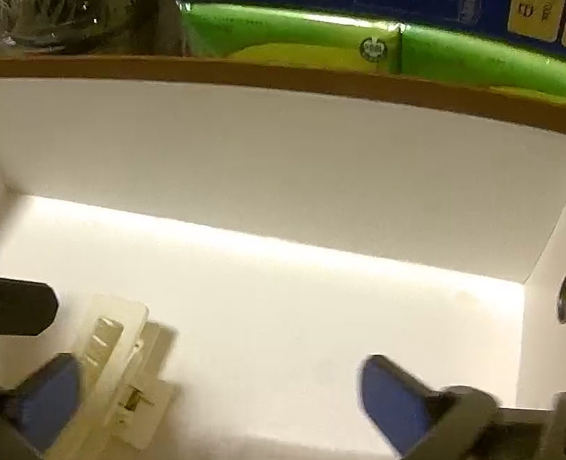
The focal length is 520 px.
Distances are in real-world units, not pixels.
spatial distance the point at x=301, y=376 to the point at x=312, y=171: 96 mm
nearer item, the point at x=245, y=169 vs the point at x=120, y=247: the point at x=245, y=169
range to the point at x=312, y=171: 238 mm
